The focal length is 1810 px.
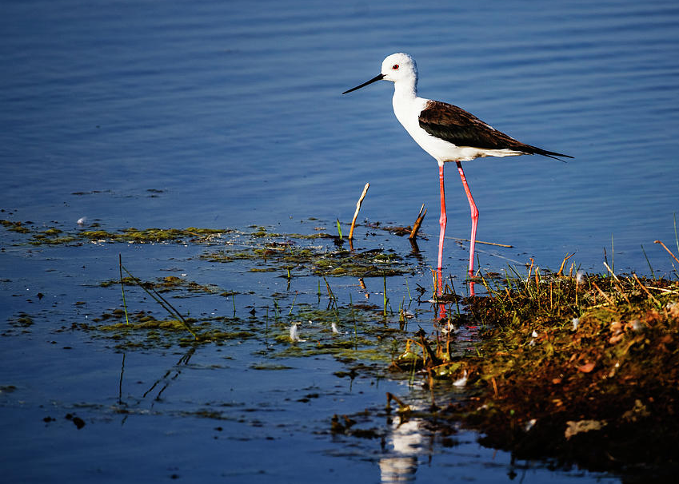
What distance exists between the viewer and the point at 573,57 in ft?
95.2

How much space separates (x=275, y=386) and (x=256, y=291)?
362cm

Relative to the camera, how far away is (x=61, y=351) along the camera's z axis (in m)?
11.4

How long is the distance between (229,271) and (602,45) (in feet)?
55.3

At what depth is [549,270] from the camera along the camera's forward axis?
48.6 feet

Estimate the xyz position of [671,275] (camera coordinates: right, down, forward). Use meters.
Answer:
(2.67, 0.27, 14.58)

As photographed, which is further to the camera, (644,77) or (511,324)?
(644,77)

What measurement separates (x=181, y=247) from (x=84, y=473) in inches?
298

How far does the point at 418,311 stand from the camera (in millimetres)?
12959

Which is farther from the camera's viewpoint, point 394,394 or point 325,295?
point 325,295

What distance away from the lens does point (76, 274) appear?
47.5 ft

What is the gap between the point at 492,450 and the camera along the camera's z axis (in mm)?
8654

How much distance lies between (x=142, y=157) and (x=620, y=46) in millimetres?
11491

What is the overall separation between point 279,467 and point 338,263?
266 inches

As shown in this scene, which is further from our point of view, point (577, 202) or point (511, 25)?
point (511, 25)

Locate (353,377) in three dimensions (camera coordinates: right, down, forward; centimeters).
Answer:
(8, 79, 1057)

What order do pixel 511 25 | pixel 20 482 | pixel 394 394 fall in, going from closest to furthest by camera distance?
pixel 20 482, pixel 394 394, pixel 511 25

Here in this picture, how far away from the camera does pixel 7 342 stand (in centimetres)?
1166

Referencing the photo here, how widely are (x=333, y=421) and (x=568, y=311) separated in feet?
8.70

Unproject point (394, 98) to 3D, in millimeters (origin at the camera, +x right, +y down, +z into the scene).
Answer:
(529, -1377, 17403)

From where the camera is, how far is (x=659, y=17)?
112 feet

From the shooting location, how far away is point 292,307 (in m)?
13.0

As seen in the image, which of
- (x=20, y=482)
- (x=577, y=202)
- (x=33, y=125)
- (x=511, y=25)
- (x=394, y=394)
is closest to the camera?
(x=20, y=482)
